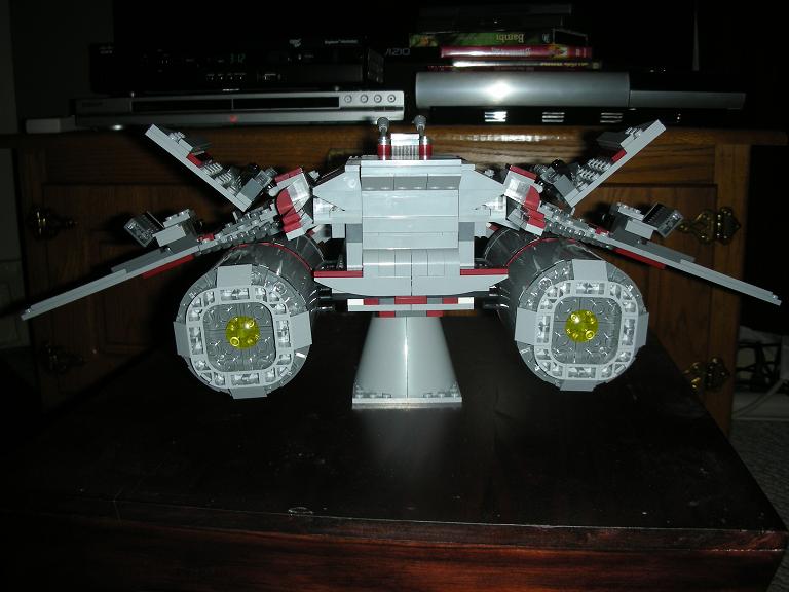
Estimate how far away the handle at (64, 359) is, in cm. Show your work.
Endpoints: (39, 347), (80, 366)
True size ≈ 5.8 cm
Size in the image = √((80 − 39)² + (366 − 347)²) = 45 px
Focal length ≈ 800 px
Distance = focal length × true size ÷ size in the image = 800 × 5.8 ÷ 45 = 103.1 cm
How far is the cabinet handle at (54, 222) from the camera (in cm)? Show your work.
Endpoints: (27, 222), (75, 222)
True size ≈ 5.9 cm
Size in the image = 75 − 27 = 48 px
Distance = focal length × true size ÷ size in the image = 800 × 5.9 ÷ 48 = 98.3 cm
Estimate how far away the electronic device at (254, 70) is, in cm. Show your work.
Endpoints: (90, 70), (384, 65)
True size ≈ 44.4 cm
Size in the image = √((384 − 90)² + (70 − 65)²) = 294 px
Distance = focal length × true size ÷ size in the image = 800 × 44.4 ÷ 294 = 120.8 cm
